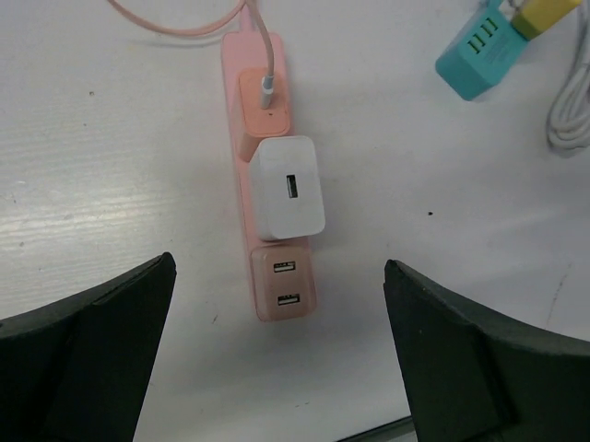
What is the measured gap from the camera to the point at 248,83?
205 millimetres

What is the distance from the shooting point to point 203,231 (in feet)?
0.85

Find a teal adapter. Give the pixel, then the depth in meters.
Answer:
[477,55], 0.296 meters

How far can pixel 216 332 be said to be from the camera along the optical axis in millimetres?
255

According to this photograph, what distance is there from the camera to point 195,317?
252 mm

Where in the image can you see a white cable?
(572,105)

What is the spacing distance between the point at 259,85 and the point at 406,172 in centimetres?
15.5

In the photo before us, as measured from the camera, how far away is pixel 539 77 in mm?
350

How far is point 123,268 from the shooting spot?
0.800 feet

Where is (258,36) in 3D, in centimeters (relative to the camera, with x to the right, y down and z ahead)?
(-2.5, -13.3, 25.4)

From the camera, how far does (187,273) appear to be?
0.832 ft

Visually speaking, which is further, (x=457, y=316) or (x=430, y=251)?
(x=430, y=251)

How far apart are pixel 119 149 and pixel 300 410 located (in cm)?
22.8

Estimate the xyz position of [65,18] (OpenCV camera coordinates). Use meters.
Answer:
(-0.159, -0.143, 0.249)

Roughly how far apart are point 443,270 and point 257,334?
164 millimetres

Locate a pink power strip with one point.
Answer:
(230,99)

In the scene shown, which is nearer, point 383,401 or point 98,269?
point 98,269

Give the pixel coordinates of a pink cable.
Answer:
(268, 57)

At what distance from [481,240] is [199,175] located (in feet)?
0.81

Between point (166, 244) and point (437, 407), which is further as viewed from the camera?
point (166, 244)

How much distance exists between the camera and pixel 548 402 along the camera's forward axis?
0.185ft
